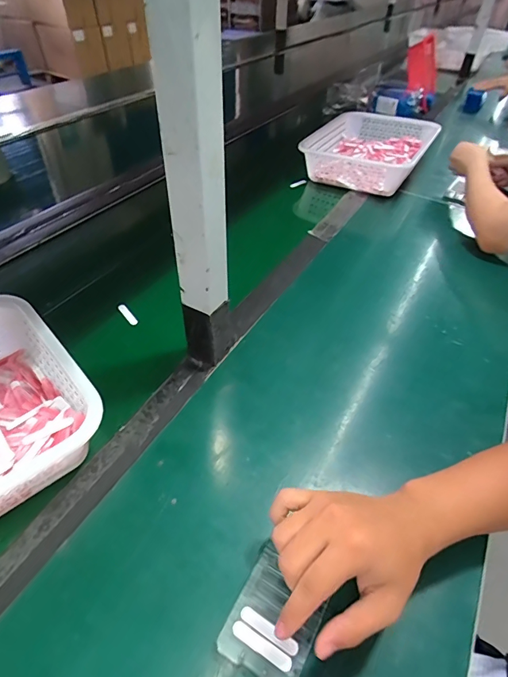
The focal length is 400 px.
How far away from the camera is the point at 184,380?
1.690ft

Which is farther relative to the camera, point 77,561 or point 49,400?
point 49,400

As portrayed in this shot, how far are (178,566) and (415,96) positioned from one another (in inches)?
67.46

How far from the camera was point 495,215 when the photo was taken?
0.74m

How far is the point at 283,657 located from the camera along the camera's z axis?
31.4 centimetres

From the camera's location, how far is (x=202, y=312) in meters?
0.47

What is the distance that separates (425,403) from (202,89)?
1.414ft

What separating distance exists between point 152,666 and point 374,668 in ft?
0.57

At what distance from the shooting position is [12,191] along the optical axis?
119.0 cm

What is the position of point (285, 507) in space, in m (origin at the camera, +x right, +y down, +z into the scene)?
(0.027, 0.144, 0.341)

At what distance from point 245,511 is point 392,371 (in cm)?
27.5

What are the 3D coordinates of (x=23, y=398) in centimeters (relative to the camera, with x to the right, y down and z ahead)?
(-26.3, 6.9, 45.9)

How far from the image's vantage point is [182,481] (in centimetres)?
41.8

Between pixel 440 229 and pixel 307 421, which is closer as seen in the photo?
pixel 307 421

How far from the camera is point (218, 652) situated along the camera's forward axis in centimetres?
32.0

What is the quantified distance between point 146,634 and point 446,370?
1.531 feet

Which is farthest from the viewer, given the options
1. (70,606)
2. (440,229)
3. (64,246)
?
(440,229)

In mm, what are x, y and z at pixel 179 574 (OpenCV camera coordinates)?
(-67, 210, 357)

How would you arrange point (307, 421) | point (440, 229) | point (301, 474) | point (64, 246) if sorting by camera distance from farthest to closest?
point (440, 229)
point (64, 246)
point (307, 421)
point (301, 474)

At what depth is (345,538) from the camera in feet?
0.95

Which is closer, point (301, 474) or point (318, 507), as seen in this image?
point (318, 507)

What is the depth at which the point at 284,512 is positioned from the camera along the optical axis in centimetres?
34.1

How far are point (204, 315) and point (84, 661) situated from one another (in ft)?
1.07
